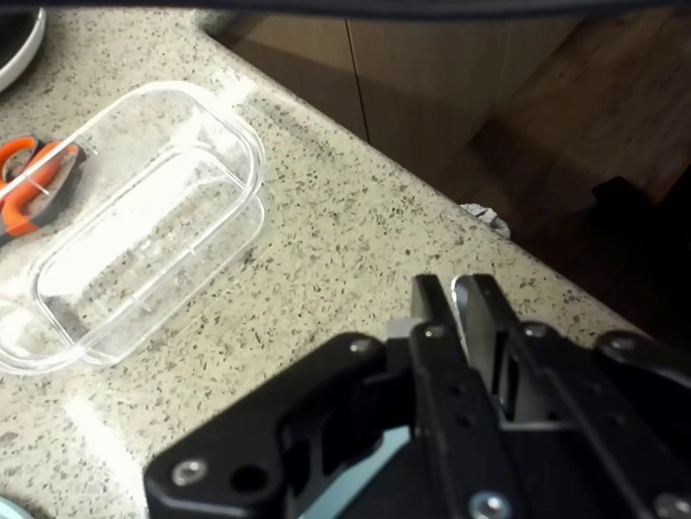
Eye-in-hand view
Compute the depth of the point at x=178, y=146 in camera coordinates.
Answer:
The camera is 405 mm from the point at x=178, y=146.
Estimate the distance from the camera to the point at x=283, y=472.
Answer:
About 87 mm from the camera.
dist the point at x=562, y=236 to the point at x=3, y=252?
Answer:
Somewhere around 1135 mm.
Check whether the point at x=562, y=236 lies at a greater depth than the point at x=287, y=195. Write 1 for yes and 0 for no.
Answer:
1
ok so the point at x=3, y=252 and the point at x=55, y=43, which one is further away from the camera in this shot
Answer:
It would be the point at x=55, y=43.
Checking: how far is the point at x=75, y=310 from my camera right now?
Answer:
363 mm from the camera.
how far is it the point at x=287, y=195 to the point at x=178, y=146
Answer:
Roughly 99 mm in a straight line.
